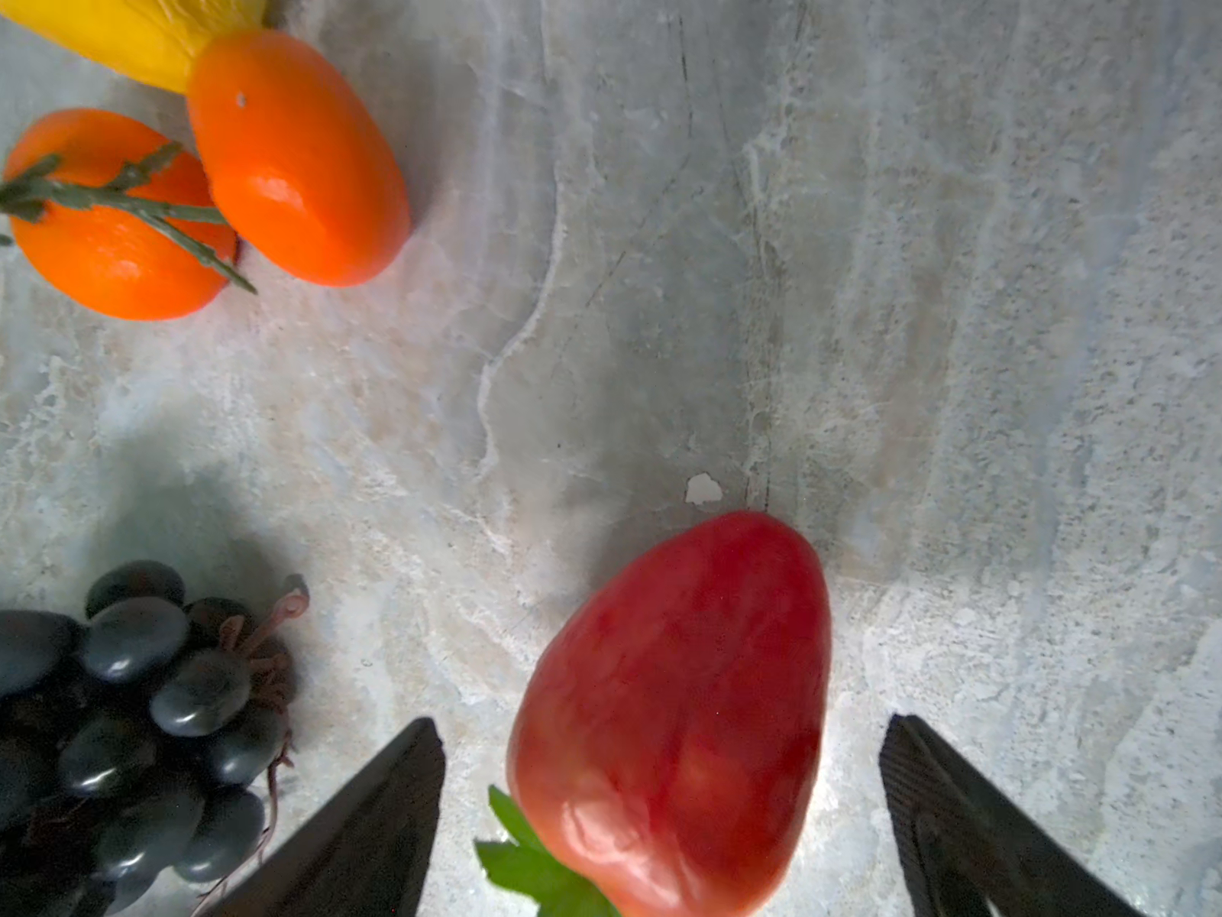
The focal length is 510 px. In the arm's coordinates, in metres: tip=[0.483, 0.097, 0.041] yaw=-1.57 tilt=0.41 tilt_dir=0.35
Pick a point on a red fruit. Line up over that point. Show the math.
Red fruit: at (668, 727)
Where the gripper would land: (657, 747)
Gap right in the image ≈ 0.004 m
Gap up in the image ≈ 0.010 m
Image right, in the arm's axes = (cos(yaw), sin(yaw)) = (cos(-1.57), sin(-1.57)) = (0.001, -1.000)
Image up, in the arm's axes = (-sin(yaw), cos(yaw)) = (1.000, 0.001)
Move = gap right × image right + gap up × image up = 0.004 × (0.001, -1.000) + 0.010 × (1.000, 0.001) = (0.010, -0.004) m
New position = tip + move = (0.483, 0.097) + (0.010, -0.004) = (0.493, 0.093) m
Length of the move = √(0.010² + (-0.004)²) = 0.011 m
Lined up before the move (within 0.02 m)? 0.011 < 0.02, so yes
